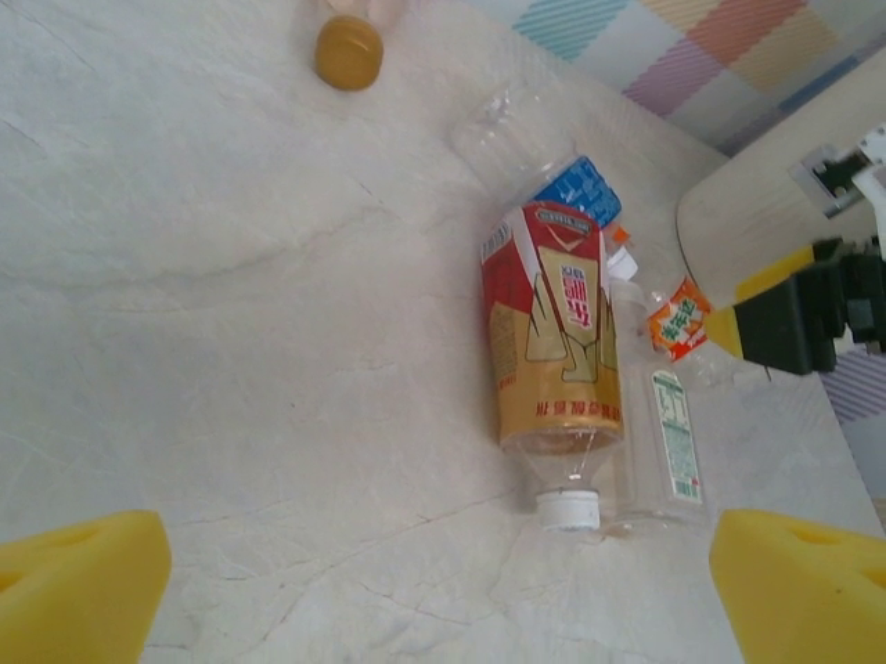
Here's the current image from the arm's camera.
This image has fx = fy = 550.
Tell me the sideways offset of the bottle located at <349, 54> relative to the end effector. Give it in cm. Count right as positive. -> -5.1
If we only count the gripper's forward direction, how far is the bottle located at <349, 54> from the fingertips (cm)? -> 29.4
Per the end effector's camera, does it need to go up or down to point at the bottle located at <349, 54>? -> up
